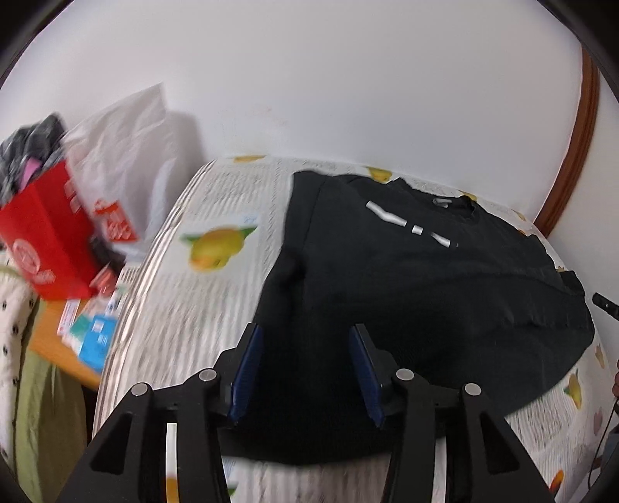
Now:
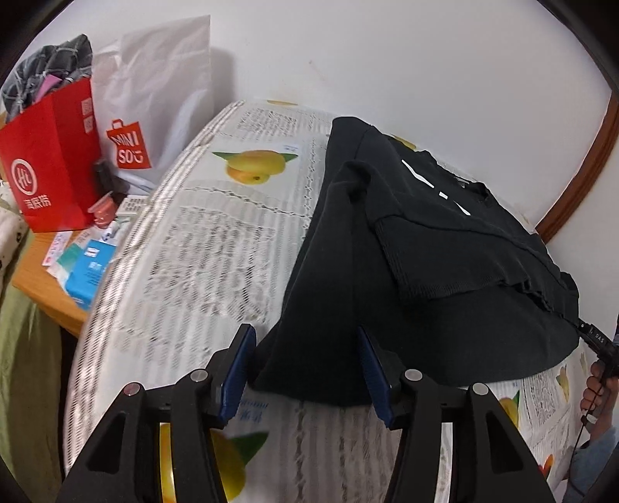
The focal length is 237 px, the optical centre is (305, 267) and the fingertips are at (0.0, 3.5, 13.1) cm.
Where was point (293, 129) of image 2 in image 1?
[258, 189]
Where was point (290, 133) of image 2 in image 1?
[253, 198]
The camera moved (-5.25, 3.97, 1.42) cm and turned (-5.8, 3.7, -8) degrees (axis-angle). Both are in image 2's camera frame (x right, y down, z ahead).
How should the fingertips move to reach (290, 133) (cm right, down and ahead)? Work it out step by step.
In image 1: (253, 198)
Lens distortion: significant, but it mostly cancels in the depth
With the camera's turn undone = (253, 198) rotated by (5.8, -3.7, 8) degrees = (247, 162)
Shift in x = 247 − 290 = -43 px
Pixels from centre = 247 − 305 = -58 px
Depth = (focal length × move right − pixels from centre × move ahead) / shift = (237 × (-5.25) − (-58) × 1.42) / (-43) = (-1244.25 − (-82.36)) / (-43) = -1161.89 / (-43) = 27.0 cm
Right of the camera ≈ -1.9 cm
Down from the camera ≈ -17.2 cm
From the fingertips = (right, down, depth) − fingertips = (-1.9, -17.2, 27.0) − (0.0, 3.5, 13.1) = (-1.9, -20.7, 13.9) cm
Between the fingers? no
